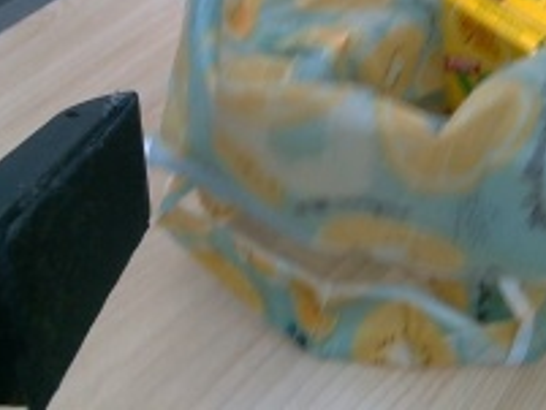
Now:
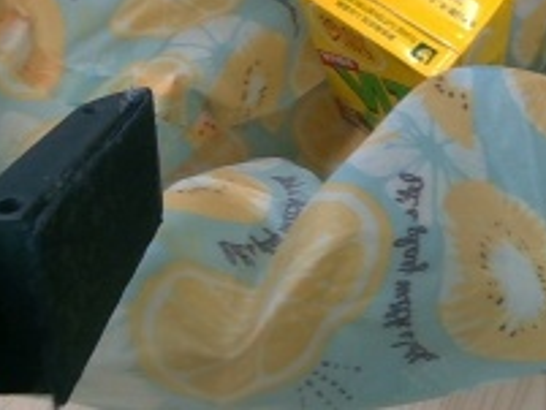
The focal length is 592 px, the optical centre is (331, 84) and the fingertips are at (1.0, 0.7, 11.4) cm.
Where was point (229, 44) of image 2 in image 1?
[384, 27]
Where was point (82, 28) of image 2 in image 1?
out of view
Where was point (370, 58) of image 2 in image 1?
[496, 54]
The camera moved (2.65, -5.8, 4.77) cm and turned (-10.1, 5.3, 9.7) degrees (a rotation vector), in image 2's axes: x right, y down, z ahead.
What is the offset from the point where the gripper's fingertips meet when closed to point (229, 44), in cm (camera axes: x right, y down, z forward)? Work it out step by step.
Match in image 1: (384, 27)
Lens distortion: small
Corrected for the turn = (384, 27) rotated by (10.1, -5.3, -9.7) degrees = (310, -84)
Parallax in y = -84 - 44 = -128 px
Pixels from centre = -84 - 84 = -168 px
Depth = (focal length × move down - pixels from centre × move ahead) / parallax = (592 × (-5.8) - (-168) × 4.77) / (-128) = (-3433.6 - (-801.36)) / (-128) = -2632.24 / (-128) = 20.6 cm
Right of the camera = (x - centre x) × depth / focal length = (229 - 331) × 20.6 / 592 = -3.5 cm
Down from the camera = (y - centre y) × depth / focal length = (44 - 84) × 20.6 / 592 = -1.4 cm
Offset = (right, down, depth) - fingertips = (-3.5, -1.4, 20.6) - (1.0, 0.7, 11.4) = (-4.5, -2.1, 9.2) cm
Between the fingers? no
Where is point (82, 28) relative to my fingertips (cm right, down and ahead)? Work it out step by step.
Match in image 1: out of view, so can't triangulate
Estimated depth ≈ 19.9 cm
Right of the camera = (x - centre x) × depth / focal length = (82 - 331) × 19.9 / 592 = -8.4 cm
Down from the camera = (y - centre y) × depth / focal length = (28 - 84) × 19.9 / 592 = -1.9 cm
Offset = (right, down, depth) - fingertips = (-8.4, -1.9, 19.9) - (1.0, 0.7, 11.4) = (-9.4, -2.6, 8.5) cm
Between the fingers? no
